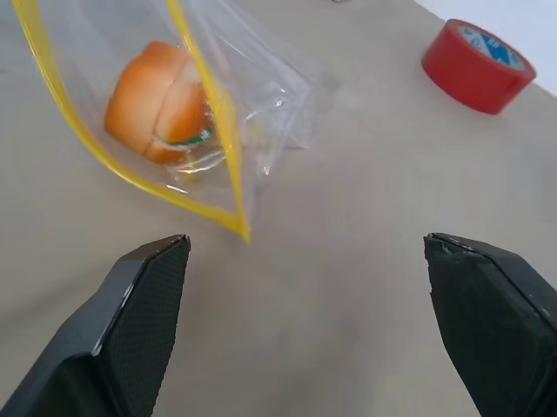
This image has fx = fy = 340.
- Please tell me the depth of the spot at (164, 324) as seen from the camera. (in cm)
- 7.7 centimeters
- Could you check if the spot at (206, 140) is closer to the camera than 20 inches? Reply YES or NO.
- YES
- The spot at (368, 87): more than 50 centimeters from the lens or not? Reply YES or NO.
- NO
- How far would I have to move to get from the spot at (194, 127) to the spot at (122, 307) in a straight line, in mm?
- 110 millimeters
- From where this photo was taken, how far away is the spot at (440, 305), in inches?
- 3.5 inches
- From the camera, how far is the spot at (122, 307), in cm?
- 6.1 centimeters
